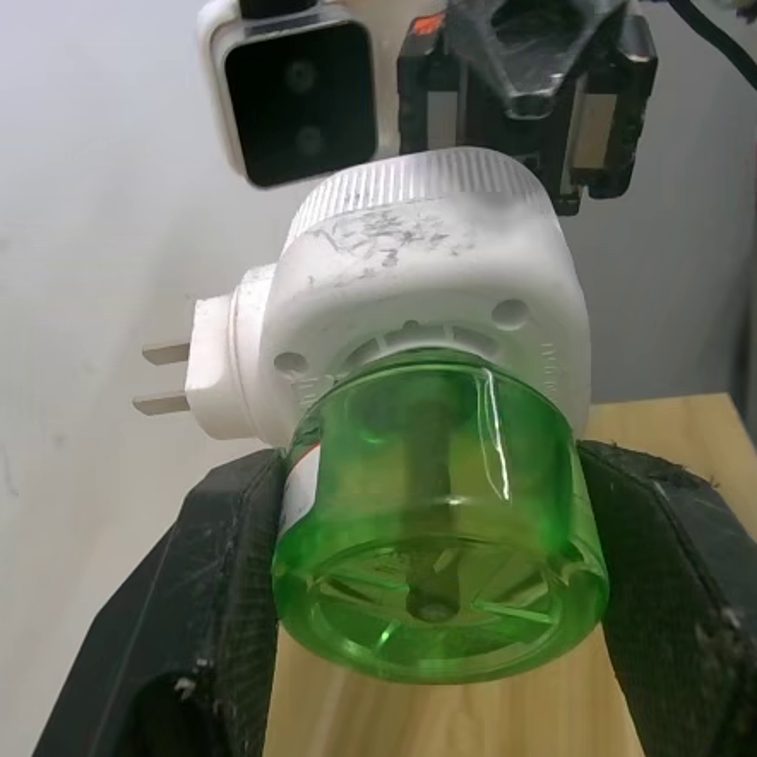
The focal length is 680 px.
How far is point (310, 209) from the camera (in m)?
0.110
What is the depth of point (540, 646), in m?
0.085
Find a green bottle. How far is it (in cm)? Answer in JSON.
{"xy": [437, 560], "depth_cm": 7.6}
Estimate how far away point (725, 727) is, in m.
0.061
